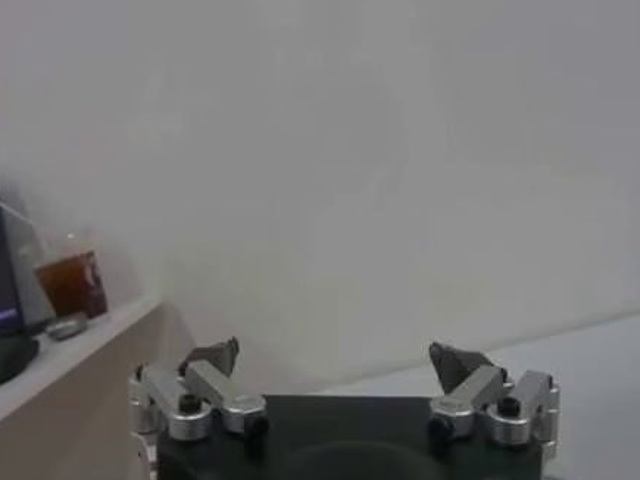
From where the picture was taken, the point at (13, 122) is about 73.7cm away.
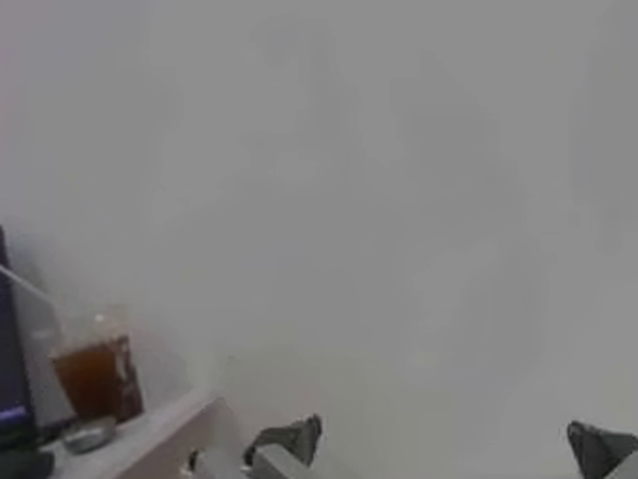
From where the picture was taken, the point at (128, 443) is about 63.5cm away.
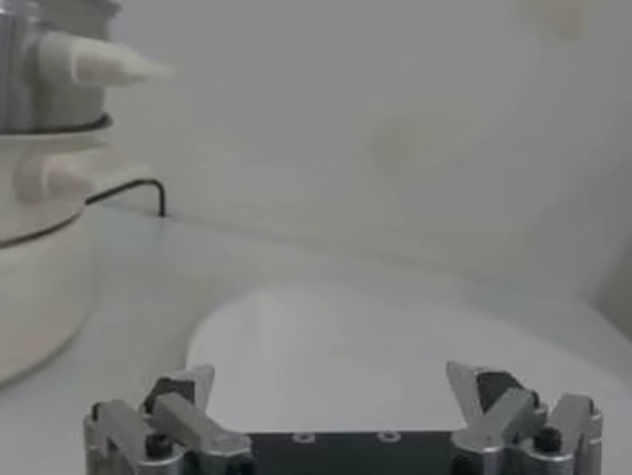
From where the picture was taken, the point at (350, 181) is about 71.3cm away.
